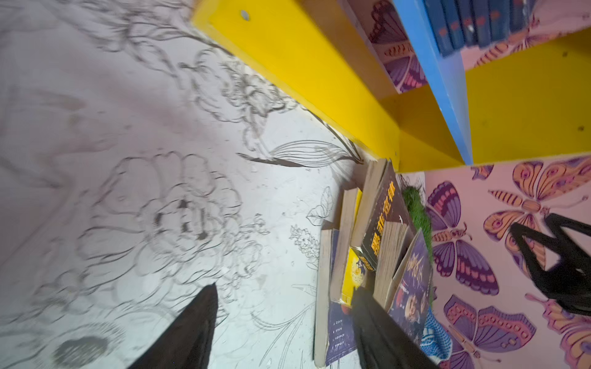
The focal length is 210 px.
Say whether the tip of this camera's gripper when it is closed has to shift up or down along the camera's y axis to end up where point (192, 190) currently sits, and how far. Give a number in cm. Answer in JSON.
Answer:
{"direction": "up", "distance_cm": 4.3}

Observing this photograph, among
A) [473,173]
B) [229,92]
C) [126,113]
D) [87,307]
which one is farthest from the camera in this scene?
[473,173]

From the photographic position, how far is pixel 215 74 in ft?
0.627

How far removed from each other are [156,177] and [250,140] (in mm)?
92

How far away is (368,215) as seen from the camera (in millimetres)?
279

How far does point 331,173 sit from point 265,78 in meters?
0.156

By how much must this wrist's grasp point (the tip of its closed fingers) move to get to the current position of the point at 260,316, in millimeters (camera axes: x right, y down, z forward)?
(-22, 74, 108)

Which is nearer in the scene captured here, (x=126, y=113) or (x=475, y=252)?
(x=126, y=113)

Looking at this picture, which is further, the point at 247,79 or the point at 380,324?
the point at 247,79

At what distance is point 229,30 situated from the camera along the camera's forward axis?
19.2 cm

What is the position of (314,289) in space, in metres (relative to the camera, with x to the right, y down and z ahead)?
(0.039, 0.129, 0.261)

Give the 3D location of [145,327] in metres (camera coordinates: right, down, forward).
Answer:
(-0.092, 0.093, 0.139)

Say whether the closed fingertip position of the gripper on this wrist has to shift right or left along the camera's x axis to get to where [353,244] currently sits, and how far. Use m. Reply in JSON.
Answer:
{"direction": "right", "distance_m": 0.090}

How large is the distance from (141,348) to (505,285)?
0.830 metres

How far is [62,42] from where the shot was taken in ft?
0.402

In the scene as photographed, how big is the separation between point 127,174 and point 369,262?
11.24 inches

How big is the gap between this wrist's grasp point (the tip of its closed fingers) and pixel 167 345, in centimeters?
4.7

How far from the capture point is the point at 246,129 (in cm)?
21.0

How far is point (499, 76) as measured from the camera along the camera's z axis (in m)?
0.405

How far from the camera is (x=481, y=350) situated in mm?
555

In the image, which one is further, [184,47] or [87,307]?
[184,47]

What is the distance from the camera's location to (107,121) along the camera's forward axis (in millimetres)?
134

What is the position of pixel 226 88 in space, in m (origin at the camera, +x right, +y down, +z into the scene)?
(-0.055, -0.082, 0.198)

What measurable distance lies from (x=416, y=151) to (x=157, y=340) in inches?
22.19

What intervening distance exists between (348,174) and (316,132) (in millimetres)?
100

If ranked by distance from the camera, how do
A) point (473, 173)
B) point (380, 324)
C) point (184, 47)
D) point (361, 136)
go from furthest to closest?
point (473, 173)
point (361, 136)
point (184, 47)
point (380, 324)

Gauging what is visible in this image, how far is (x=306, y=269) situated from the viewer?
0.835 ft
